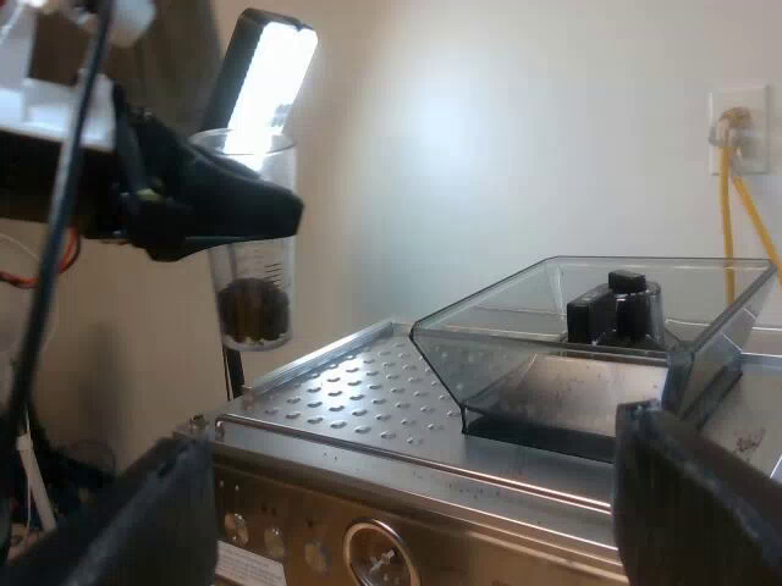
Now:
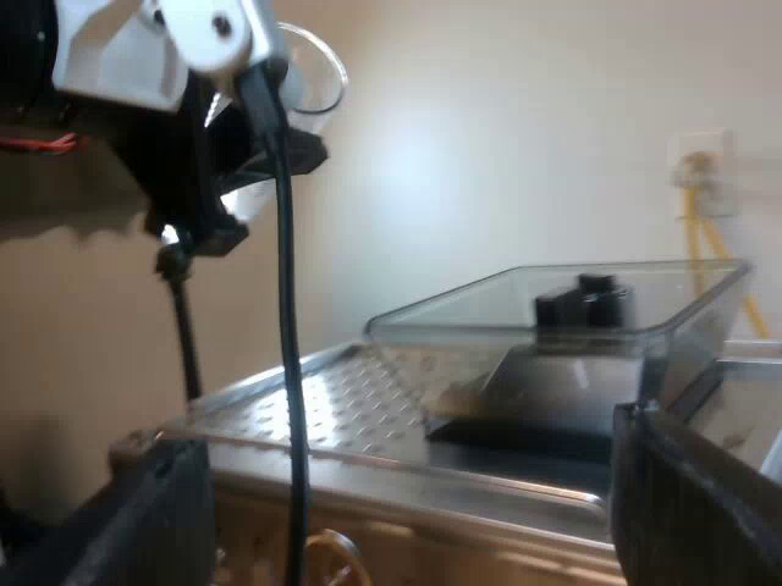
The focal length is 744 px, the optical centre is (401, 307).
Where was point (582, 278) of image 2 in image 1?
[614, 277]
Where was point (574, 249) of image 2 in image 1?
[608, 206]
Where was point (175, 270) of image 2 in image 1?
hidden
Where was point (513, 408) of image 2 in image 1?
[544, 409]
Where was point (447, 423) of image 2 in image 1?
[483, 416]
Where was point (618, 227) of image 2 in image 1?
[653, 185]
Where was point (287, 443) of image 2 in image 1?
[335, 433]
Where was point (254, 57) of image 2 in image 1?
moved
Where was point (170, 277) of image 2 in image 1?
hidden
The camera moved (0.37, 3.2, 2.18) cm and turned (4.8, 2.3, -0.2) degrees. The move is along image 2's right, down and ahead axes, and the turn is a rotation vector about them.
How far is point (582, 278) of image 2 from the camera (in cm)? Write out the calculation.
Match in image 1: (614, 277)
Lens distortion: small
With the camera's turn undone = (614, 277) rotated by (-4.8, -2.3, 0.2) degrees = (582, 340)
Parallax in y = 340 − 278 = 62 px
Pixels from centre = 340 − 307 = 33 px
Depth = (focal length × move down − pixels from centre × move ahead) / parallax = (744 × 3.2 − 33 × 2.18) / 62 = (2380.8 − 71.94) / 62 = 2308.86 / 62 = 37.2 cm
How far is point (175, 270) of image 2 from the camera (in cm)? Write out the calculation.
Match in image 1: hidden, so can't triangulate
Depth by eye ≈ 111.6 cm
